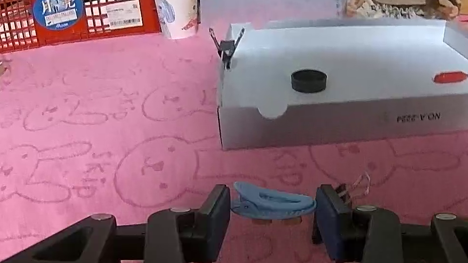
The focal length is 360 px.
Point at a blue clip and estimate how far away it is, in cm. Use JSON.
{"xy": [256, 202], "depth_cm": 15.8}
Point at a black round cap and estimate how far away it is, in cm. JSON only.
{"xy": [305, 81], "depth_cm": 33.4}
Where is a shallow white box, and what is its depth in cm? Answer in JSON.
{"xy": [381, 65], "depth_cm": 39.0}
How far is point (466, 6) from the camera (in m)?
0.61
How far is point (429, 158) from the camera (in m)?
0.24
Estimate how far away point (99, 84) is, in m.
0.38
